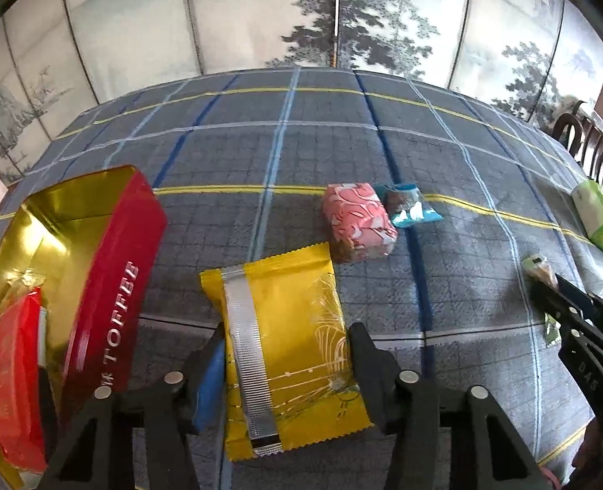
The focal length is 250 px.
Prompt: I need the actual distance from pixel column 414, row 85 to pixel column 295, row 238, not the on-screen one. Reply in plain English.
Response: roughly 40.8 centimetres

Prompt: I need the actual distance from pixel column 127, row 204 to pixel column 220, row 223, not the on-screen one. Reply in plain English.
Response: roughly 6.6 centimetres

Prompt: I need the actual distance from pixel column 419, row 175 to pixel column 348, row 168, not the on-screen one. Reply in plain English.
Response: roughly 6.5 centimetres

